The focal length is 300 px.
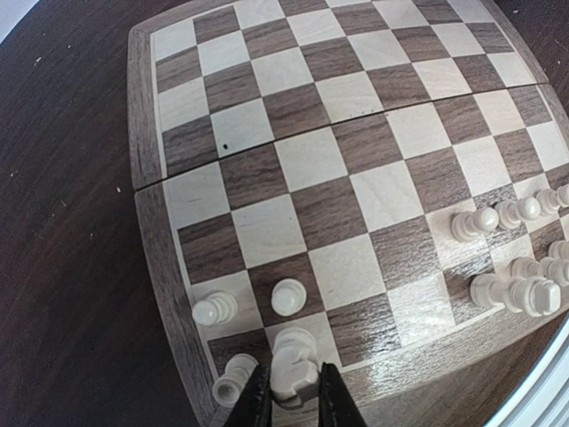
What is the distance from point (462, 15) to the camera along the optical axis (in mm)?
156

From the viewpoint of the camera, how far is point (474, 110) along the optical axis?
145 millimetres

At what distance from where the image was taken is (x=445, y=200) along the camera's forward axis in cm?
13.9

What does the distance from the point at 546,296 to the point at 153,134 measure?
206mm

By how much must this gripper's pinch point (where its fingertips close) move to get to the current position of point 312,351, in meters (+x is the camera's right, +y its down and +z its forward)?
(0.006, -0.009, 0.003)

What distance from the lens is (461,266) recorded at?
0.13 meters

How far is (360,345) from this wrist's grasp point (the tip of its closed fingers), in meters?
0.05

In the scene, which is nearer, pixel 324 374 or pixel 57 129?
pixel 324 374

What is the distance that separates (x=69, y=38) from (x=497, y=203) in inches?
16.01

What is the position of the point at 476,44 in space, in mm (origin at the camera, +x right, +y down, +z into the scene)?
(125, -120, 151)

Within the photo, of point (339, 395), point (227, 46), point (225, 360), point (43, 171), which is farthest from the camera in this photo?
point (43, 171)

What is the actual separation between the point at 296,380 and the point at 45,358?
230mm

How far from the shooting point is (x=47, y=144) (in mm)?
197

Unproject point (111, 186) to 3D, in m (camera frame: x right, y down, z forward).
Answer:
(-0.127, -0.025, 0.183)

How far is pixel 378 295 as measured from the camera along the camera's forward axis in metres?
0.14

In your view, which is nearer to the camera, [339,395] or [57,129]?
[339,395]

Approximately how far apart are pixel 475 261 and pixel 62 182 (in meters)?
0.29

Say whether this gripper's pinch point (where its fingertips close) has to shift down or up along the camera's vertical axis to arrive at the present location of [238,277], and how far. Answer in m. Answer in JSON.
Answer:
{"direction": "up", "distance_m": 0.026}

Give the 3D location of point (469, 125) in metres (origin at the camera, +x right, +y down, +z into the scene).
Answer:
(0.101, -0.055, 0.144)

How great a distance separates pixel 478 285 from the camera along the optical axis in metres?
0.12

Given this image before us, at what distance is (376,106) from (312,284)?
0.325 ft

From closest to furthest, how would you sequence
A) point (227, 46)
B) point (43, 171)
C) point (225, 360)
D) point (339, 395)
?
1. point (339, 395)
2. point (225, 360)
3. point (227, 46)
4. point (43, 171)

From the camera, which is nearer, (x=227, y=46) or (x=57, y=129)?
(x=227, y=46)

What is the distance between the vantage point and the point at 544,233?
0.13 m

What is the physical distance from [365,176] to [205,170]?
8.2cm

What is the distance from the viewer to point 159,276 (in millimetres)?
145

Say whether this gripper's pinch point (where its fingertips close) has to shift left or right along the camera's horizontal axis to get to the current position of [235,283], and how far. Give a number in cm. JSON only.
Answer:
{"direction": "left", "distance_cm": 2.9}
